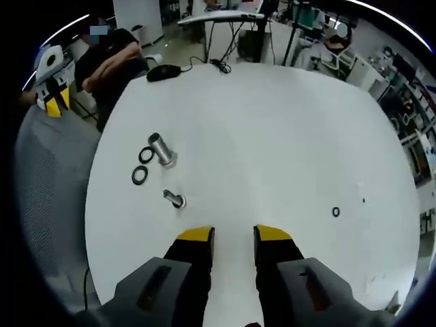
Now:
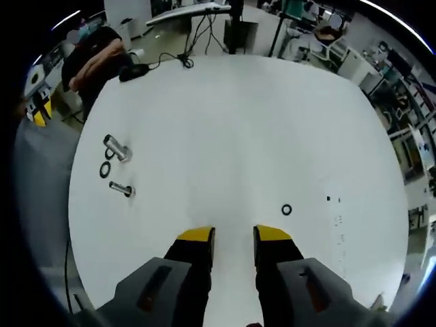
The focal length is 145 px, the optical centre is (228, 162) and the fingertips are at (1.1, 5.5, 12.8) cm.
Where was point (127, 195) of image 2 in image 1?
[175, 206]
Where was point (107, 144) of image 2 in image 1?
[152, 144]
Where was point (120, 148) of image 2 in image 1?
[167, 150]
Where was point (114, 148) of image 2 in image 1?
[158, 151]
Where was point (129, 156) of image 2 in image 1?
[174, 160]
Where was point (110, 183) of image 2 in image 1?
[165, 193]
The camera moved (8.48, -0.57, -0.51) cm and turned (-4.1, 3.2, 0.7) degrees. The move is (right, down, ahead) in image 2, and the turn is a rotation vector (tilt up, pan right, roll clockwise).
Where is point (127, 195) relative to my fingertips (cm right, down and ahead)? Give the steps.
In image 1: (175, 206)
Lens distortion: too large to triangulate
Estimated depth ≈ 19.5 cm
Right of the camera ≈ -17.0 cm
Down from the camera ≈ 5.5 cm
From the fingertips = (right, down, depth) - fingertips = (-17.0, 5.5, 19.5) - (1.1, 5.5, 12.8) = (-18.1, 0.0, 6.7) cm
Between the fingers? no
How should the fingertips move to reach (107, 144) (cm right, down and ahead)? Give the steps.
In image 1: (152, 144)
Lens distortion: too large to triangulate
Estimated depth ≈ 16.7 cm
Right of the camera ≈ -19.0 cm
Down from the camera ≈ -3.0 cm
From the fingertips = (right, down, depth) - fingertips = (-19.0, -3.0, 16.7) - (1.1, 5.5, 12.8) = (-20.1, -8.5, 3.9) cm
Between the fingers? no
